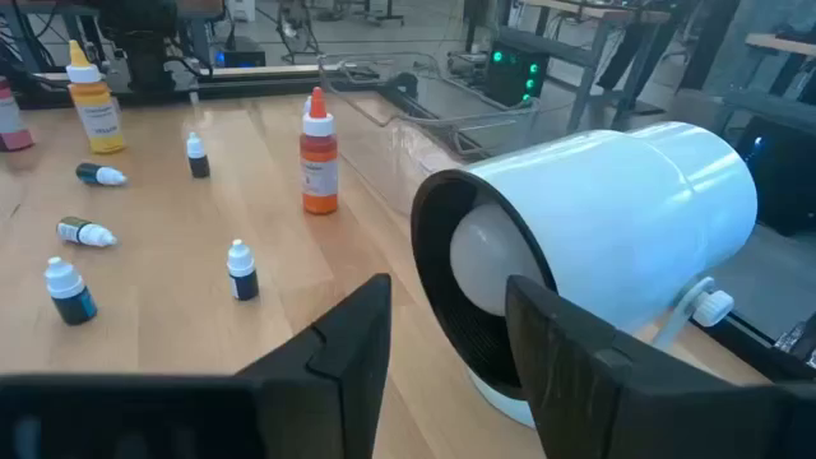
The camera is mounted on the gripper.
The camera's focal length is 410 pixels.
After exchanging the two side halves of this picture, would the left half contain the blue-bodied vial at (69, 292)?
Options: yes | no
Answer: no
To push the small white-capped bottle at (239, 256) away from the blue-bodied vial at (69, 292), which side of the small white-capped bottle at (239, 256) does my hand go on, left or right, from the camera's view?
Options: right | left
Answer: left
